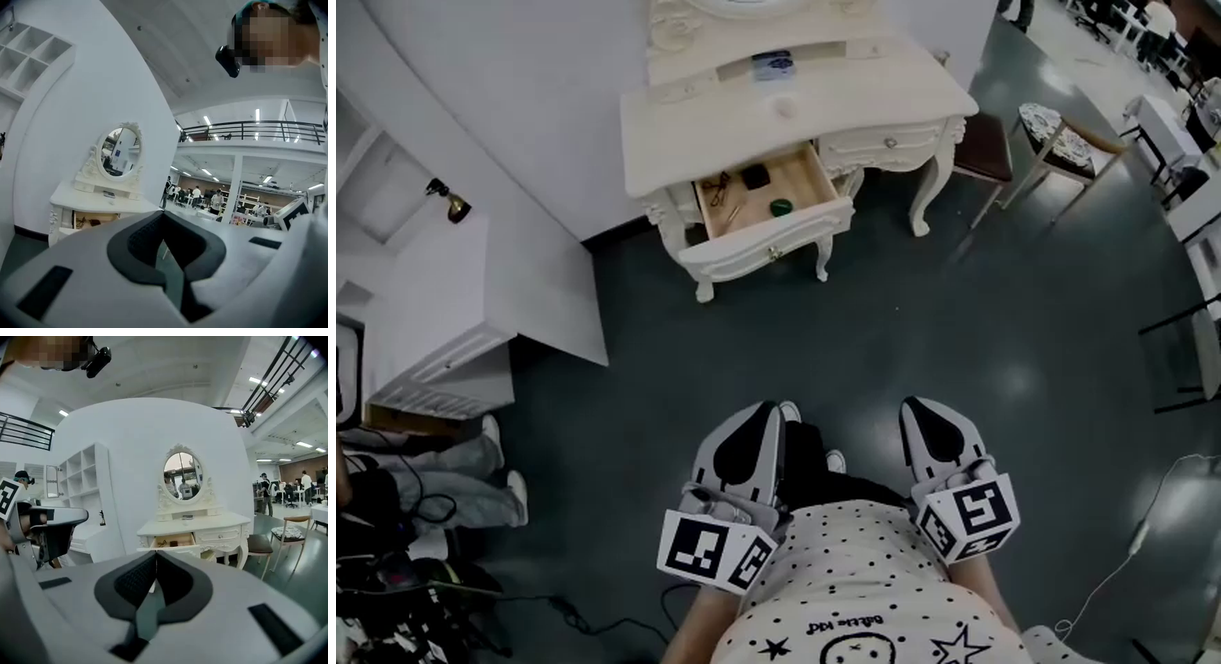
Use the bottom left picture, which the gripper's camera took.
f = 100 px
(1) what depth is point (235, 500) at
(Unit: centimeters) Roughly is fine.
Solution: 103 centimeters
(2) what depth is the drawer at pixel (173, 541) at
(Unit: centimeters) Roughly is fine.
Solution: 78 centimeters
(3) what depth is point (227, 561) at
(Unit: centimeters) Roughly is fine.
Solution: 114 centimeters
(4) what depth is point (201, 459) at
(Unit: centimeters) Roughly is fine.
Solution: 105 centimeters
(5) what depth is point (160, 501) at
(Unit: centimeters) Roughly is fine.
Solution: 113 centimeters
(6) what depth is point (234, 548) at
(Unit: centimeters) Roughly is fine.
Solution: 65 centimeters
